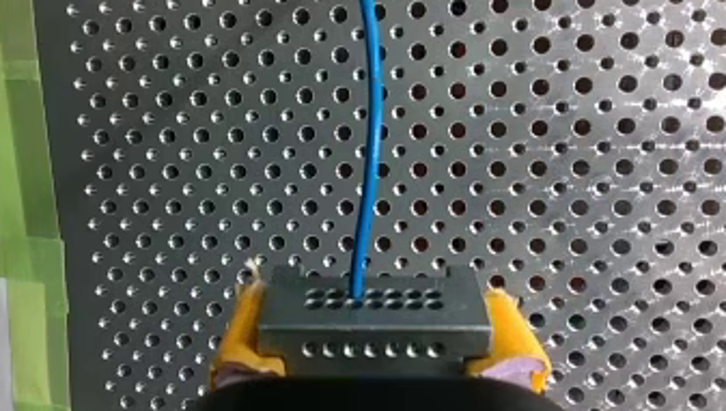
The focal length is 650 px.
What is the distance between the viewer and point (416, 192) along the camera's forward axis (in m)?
0.341

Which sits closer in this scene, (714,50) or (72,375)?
(714,50)

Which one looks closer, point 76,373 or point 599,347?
point 599,347

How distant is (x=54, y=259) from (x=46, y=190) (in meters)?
0.042

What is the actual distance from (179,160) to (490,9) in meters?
0.184

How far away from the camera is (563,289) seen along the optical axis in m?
0.335

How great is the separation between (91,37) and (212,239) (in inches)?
5.10

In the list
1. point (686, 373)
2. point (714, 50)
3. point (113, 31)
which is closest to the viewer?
point (714, 50)

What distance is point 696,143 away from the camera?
31.3 centimetres

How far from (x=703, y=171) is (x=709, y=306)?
0.224 feet

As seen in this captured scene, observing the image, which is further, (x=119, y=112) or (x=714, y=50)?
(x=119, y=112)

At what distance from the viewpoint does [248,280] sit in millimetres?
368

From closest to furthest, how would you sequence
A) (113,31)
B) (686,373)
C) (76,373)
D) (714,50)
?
1. (714,50)
2. (686,373)
3. (113,31)
4. (76,373)

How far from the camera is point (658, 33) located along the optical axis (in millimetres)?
307

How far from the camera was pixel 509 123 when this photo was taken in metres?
0.327

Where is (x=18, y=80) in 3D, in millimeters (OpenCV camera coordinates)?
(-197, -71, 374)

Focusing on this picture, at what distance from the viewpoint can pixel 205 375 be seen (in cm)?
38.3

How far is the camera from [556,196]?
0.328 meters

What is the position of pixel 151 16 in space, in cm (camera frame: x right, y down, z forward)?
(-11.4, -10.2, 35.3)

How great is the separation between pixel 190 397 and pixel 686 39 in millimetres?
329

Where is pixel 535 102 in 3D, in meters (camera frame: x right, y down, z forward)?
(0.085, -0.051, 0.323)

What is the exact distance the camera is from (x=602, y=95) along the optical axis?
316mm

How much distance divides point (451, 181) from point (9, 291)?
0.277m
